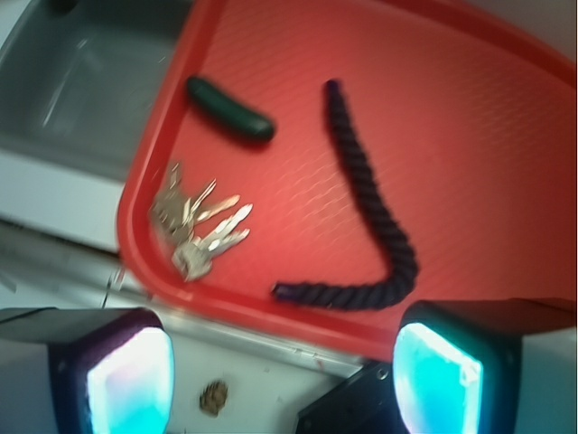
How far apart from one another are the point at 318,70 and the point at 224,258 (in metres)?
0.166

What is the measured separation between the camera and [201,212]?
210 millimetres

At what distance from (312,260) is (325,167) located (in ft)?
0.232

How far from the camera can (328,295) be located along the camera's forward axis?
0.204 metres

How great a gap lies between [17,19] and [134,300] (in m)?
0.268

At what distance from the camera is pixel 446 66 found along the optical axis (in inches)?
9.79

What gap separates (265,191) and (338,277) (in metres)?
0.082

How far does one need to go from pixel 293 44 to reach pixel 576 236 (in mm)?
297

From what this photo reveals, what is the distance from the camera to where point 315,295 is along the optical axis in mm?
203

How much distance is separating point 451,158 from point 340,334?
0.544ft

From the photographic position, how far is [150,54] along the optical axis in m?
0.238

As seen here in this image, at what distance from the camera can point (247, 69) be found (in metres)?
0.233

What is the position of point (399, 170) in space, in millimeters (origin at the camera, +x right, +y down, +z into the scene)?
(98, -40, 232)

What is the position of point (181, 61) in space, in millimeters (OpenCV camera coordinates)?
(-69, -117, 213)

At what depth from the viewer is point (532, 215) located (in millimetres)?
235

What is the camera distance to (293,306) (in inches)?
8.24

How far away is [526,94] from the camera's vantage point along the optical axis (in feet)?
0.822

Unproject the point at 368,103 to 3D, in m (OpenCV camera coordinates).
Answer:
(0.076, -0.095, 0.238)
